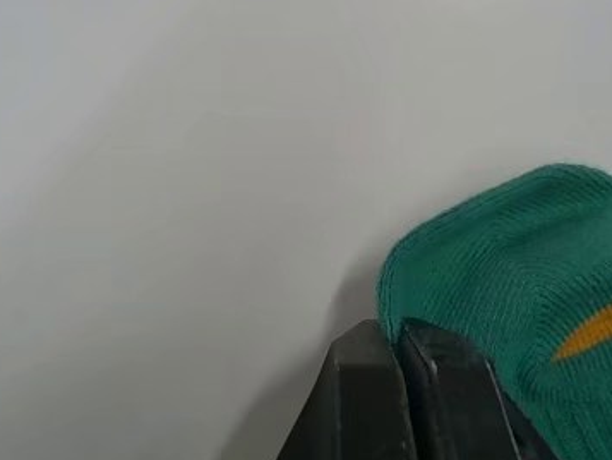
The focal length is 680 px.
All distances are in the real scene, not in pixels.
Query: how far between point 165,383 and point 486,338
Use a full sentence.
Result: Measured point to point, point 165,383 and point 486,338 are 54 millimetres apart.
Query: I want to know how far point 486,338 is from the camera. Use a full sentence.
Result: From where the picture was taken, point 486,338 is about 104 millimetres away.
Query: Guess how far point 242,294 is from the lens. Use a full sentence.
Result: Looking through the camera, point 242,294 is about 125 millimetres away.
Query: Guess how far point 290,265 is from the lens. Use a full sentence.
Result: The camera sees point 290,265 at a depth of 129 millimetres.
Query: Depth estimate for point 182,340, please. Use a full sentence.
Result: Point 182,340 is at a depth of 119 millimetres.
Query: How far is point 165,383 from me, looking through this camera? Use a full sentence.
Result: The estimated depth of point 165,383 from the camera is 115 millimetres.
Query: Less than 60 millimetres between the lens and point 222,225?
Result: no
